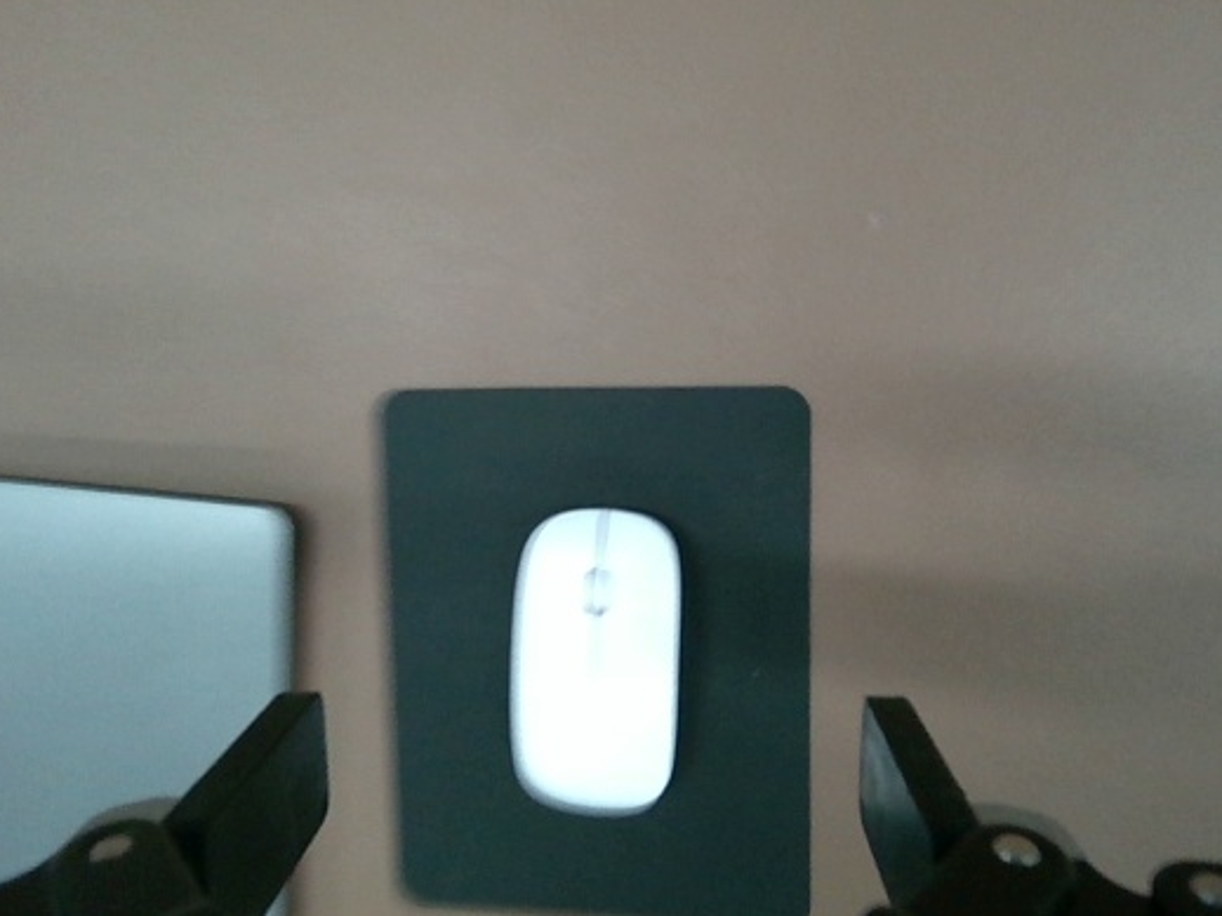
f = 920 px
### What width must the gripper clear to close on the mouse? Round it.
0.06 m

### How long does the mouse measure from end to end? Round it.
0.11 m

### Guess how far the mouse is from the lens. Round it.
0.33 m

